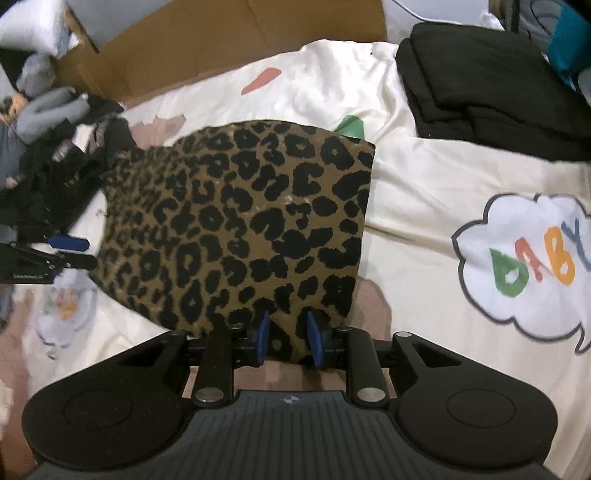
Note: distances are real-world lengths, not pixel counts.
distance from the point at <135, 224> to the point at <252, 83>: 311 millimetres
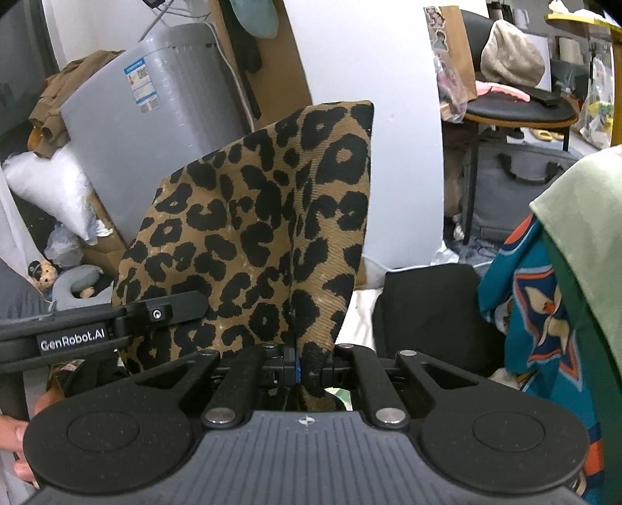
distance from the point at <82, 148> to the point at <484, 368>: 1281 millimetres
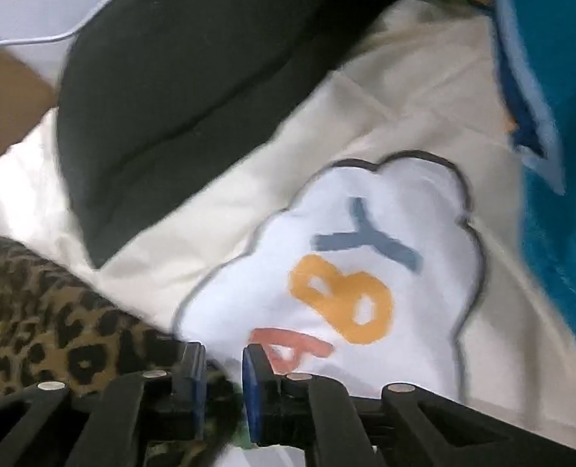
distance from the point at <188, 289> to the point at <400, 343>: 123 millimetres
